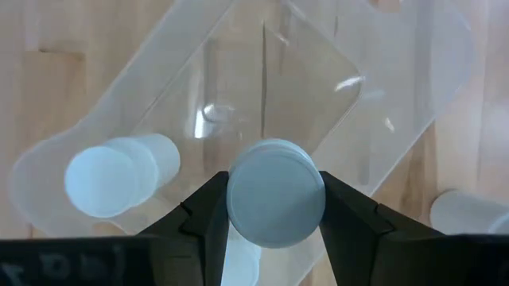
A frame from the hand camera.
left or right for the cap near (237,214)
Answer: Left
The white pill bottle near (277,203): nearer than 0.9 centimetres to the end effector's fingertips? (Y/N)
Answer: N
